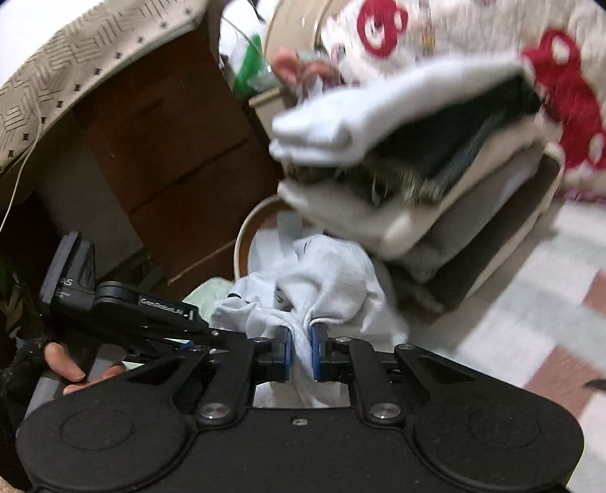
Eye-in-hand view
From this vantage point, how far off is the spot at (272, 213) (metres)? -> Somewhere near 0.619 m.
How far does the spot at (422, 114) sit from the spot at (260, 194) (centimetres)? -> approx 47.1 cm
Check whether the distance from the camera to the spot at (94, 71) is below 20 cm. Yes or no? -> No.
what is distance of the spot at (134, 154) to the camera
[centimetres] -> Depth: 51.3 cm.
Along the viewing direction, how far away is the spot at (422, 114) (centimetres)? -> About 20.7 cm.
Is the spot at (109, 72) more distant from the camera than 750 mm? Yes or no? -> No.
